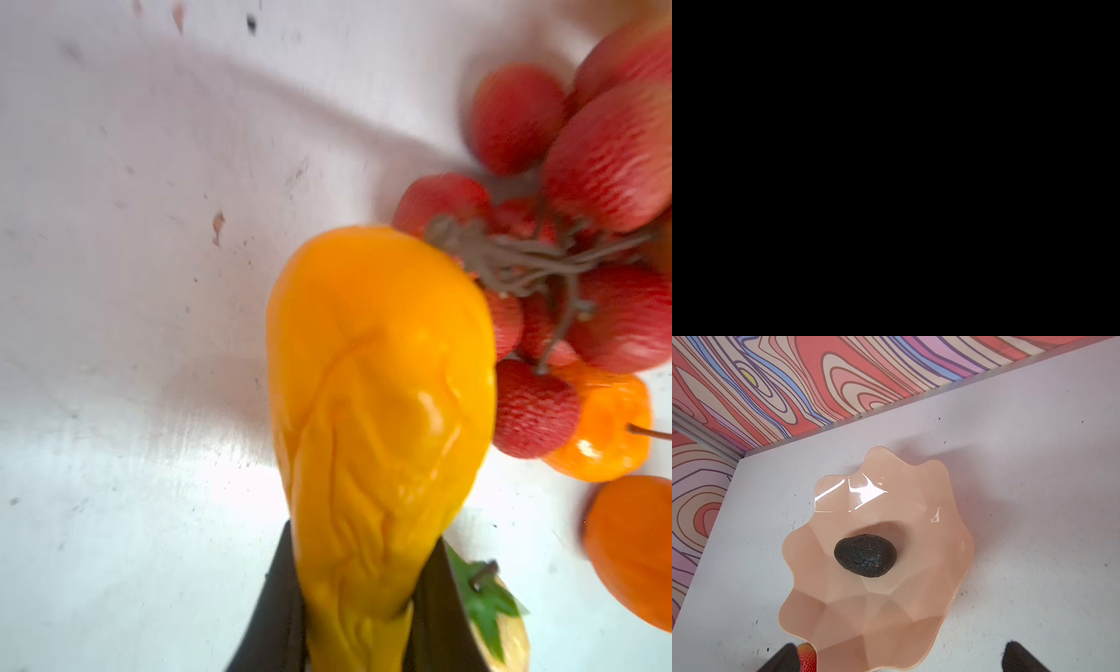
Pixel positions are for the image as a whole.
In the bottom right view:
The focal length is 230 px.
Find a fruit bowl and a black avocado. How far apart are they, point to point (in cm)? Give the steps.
Fruit bowl: at (902, 497), depth ≈ 31.5 cm
Black avocado: at (864, 555), depth ≈ 27.6 cm
Offset in the image plane ≈ 8.2 cm
Depth offset = 31.5 − 27.6 = 3.9 cm
Distance = √(offset in the image plane² + depth offset²) = √(8.2² + 3.9²) = 9.1 cm
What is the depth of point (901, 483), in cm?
30.7
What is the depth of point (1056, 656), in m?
0.206
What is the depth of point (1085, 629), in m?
0.204
